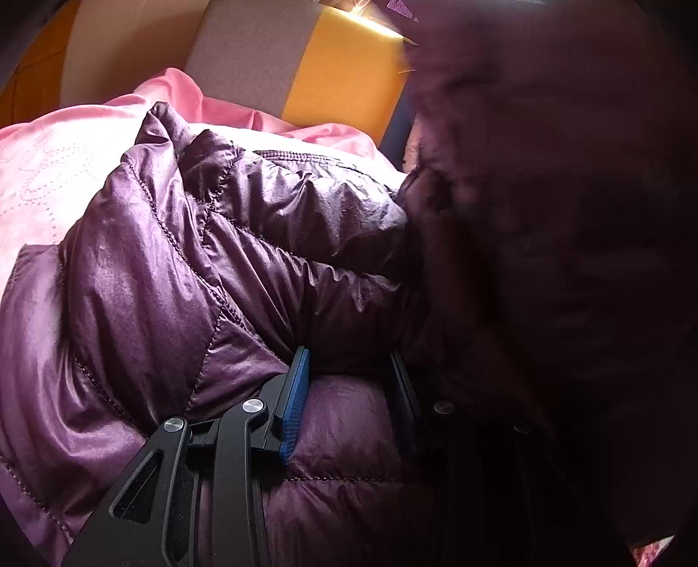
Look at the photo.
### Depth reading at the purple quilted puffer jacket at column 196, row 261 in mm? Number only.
91

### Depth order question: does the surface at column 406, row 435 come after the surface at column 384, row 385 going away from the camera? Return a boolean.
False

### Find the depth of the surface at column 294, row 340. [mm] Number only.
113

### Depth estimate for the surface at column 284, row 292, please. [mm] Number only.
110

